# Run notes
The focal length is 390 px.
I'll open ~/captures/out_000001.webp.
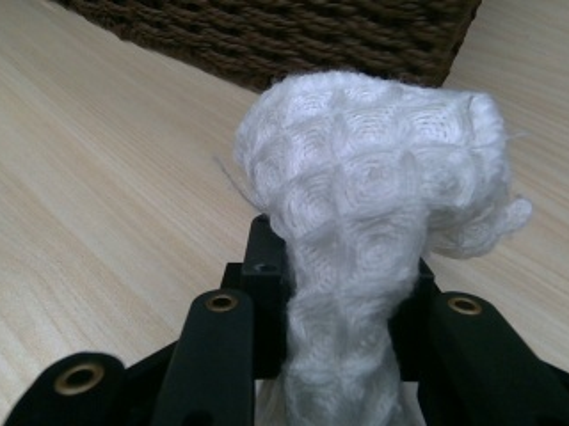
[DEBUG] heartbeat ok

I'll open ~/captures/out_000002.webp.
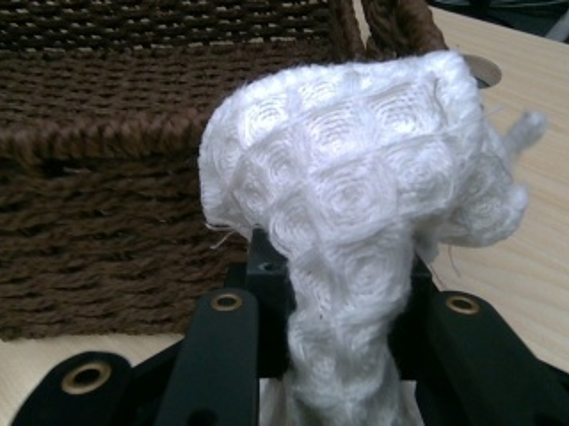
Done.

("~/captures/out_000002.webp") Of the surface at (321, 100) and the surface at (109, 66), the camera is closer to the surface at (321, 100).
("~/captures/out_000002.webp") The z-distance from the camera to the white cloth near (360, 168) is 7 cm.
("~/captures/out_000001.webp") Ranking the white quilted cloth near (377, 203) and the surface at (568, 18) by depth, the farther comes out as the surface at (568, 18).
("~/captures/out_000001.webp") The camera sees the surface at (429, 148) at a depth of 7 cm.
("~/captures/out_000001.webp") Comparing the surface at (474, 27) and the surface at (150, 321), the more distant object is the surface at (474, 27).
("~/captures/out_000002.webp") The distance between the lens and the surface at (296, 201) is 7 cm.
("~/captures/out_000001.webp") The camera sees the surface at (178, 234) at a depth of 17 cm.
